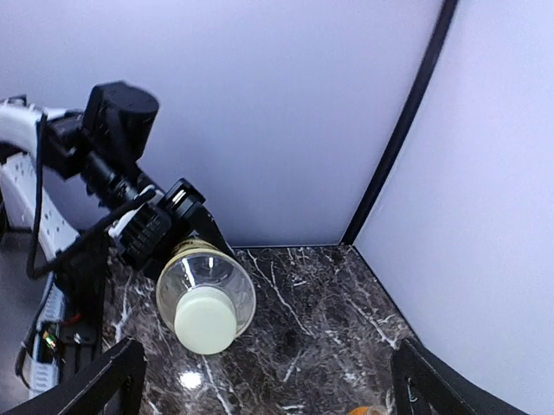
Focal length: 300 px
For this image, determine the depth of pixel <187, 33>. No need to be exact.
467 mm
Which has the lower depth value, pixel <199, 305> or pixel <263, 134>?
pixel <199, 305>
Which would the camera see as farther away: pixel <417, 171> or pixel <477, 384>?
pixel <417, 171>
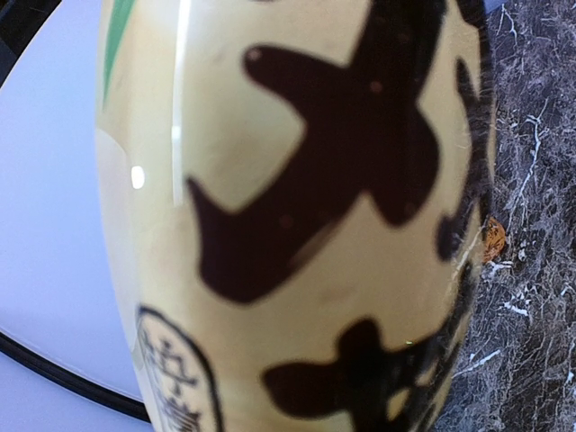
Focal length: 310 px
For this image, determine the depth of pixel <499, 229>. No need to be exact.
351 mm
